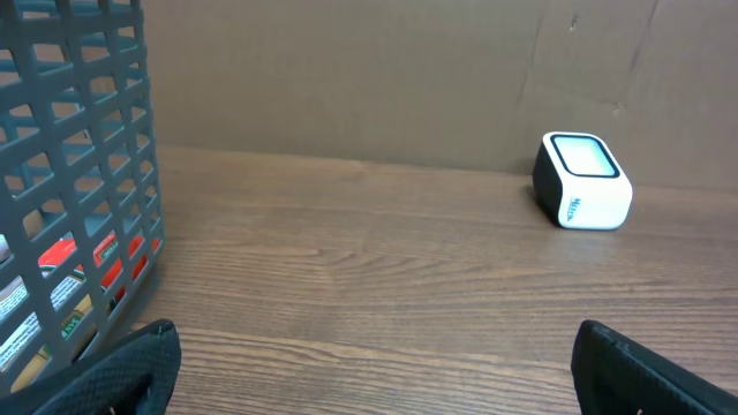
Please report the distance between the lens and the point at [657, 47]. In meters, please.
It's roughly 0.522 m from the lens.
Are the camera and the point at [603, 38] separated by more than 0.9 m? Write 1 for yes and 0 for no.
0
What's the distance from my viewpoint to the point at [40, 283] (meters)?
0.183 m, roughly.
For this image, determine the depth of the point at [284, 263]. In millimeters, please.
Roughly 388 mm.
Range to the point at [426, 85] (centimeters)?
Somewhere near 57.6 cm.
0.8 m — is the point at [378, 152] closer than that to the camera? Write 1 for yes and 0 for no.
1
